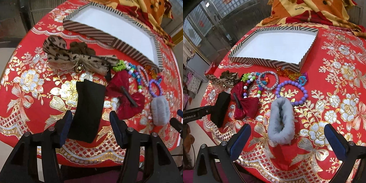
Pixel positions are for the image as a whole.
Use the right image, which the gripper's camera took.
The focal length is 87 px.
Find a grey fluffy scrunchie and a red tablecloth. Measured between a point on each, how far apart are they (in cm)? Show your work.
Grey fluffy scrunchie: pixel (281, 120), depth ≈ 15.1 cm
Red tablecloth: pixel (348, 84), depth ≈ 17.6 cm
Offset in the image plane ≈ 18.3 cm
Depth offset = 17.6 − 15.1 = 2.5 cm
Distance = √(offset in the image plane² + depth offset²) = √(18.3² + 2.5²) = 18.5 cm
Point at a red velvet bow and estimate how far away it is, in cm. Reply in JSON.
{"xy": [246, 104], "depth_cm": 18.8}
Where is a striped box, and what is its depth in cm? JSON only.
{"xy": [264, 62], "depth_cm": 22.3}
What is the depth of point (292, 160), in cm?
14.3
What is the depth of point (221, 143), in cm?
6.1
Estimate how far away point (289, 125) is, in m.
0.128
